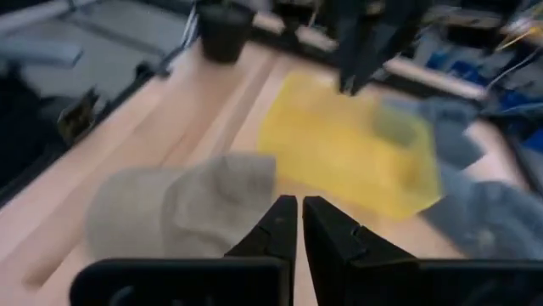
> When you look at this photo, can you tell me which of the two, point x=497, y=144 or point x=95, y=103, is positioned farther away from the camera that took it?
Point x=497, y=144
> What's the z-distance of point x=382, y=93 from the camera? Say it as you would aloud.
Sixty centimetres
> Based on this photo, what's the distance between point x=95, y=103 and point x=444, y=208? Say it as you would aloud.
Fifty-two centimetres
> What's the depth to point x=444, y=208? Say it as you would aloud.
Thirty-nine centimetres
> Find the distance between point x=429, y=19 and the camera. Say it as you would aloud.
Twenty centimetres
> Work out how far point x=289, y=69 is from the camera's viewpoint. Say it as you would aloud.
Fifty-eight centimetres
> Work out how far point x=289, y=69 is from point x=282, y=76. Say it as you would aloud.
Three centimetres
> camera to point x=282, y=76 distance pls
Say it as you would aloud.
Fifty-six centimetres
